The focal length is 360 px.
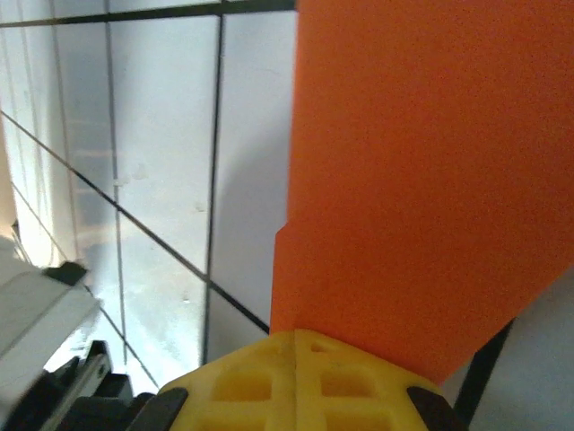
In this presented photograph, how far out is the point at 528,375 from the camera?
0.066m

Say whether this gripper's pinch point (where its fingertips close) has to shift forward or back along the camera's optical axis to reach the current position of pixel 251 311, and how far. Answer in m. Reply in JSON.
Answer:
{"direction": "forward", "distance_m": 0.035}

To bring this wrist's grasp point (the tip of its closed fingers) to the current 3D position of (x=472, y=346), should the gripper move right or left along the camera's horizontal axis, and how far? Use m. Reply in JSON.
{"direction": "right", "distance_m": 0.030}

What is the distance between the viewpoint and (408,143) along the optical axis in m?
0.059

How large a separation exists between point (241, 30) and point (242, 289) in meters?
0.086

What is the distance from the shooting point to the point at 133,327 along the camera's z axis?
0.228 m

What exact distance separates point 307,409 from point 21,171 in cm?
51.5

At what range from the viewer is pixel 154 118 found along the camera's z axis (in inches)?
6.18

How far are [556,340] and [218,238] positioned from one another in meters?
0.105

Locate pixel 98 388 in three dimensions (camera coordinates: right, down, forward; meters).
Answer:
(-0.087, 0.078, 0.162)

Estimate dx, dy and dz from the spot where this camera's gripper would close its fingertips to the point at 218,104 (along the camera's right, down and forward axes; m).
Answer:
(-0.026, -0.074, 0.029)

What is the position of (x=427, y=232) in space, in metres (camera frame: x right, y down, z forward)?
(0.024, 0.002, 0.060)

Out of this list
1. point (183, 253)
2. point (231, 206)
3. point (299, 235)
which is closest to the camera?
point (299, 235)

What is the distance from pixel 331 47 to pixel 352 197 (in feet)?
0.093

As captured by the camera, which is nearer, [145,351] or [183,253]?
[183,253]

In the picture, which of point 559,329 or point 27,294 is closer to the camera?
point 559,329

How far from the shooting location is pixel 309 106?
0.072 metres

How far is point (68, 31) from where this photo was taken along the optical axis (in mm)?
220

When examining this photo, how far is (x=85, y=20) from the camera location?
0.645 ft

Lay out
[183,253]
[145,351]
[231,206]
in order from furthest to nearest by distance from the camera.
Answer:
[145,351], [183,253], [231,206]

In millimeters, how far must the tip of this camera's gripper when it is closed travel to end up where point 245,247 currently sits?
43

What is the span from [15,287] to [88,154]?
166mm

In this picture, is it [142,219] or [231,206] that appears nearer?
[231,206]

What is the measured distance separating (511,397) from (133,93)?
0.181m

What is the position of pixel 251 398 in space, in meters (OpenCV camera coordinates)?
(-0.007, 0.036, 0.071)

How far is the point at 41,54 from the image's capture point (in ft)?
0.905

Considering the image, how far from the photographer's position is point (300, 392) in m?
0.062
